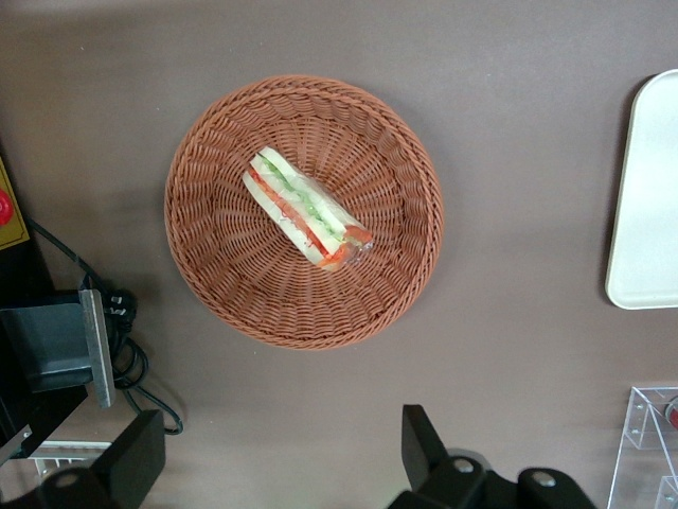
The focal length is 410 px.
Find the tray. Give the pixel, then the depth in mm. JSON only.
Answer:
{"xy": [646, 202], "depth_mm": 458}

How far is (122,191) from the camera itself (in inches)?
19.02

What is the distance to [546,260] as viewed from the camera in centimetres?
48.8

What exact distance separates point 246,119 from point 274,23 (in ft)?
0.338

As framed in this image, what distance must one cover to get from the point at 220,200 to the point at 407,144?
0.219m

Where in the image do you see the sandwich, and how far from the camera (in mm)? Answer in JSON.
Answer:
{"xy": [305, 207], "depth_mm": 379}

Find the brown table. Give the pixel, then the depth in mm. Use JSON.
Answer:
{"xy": [509, 138], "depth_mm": 446}

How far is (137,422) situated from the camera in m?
0.130

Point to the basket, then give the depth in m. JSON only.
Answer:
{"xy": [212, 265], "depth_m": 0.475}

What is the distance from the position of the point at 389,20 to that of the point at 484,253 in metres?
0.276

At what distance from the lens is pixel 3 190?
455 mm

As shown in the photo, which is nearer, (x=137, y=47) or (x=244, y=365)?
(x=137, y=47)

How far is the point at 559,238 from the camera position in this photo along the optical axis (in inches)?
18.85

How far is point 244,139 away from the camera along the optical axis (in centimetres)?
44.5

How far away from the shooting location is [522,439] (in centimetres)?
57.4

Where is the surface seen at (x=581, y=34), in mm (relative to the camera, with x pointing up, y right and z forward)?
(227, 241, 411)

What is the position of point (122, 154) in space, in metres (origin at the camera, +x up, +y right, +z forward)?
(0.121, -0.252, 0.469)

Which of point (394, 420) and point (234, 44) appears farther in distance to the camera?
point (394, 420)

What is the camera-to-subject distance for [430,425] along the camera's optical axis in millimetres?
134

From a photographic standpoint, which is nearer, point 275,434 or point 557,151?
point 557,151
